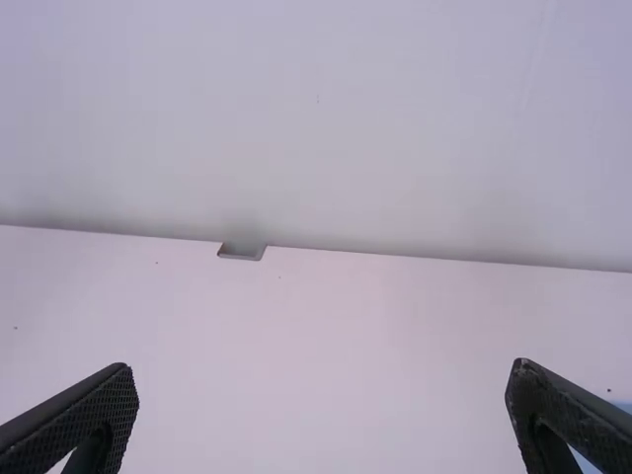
Who's closer to the camera, the point at (479, 143) or the point at (156, 195)?
The nearer one is the point at (479, 143).
From this vantage point, how far off is the point at (276, 28)?
38.4 cm.
Which one is closer up, the point at (331, 195) or the point at (338, 43)?
The point at (338, 43) is in front.
Estimate the camera's range to the point at (589, 158).
I'd say 40.5 cm.
please estimate depth for the point at (87, 47)
It's 43.5 cm away.
How far is the point at (589, 158) located from the point at (331, 195)?
They're about 28.6 cm apart.
Can you measure the point at (479, 143) to the point at (338, 43)?
Around 18.3 cm.
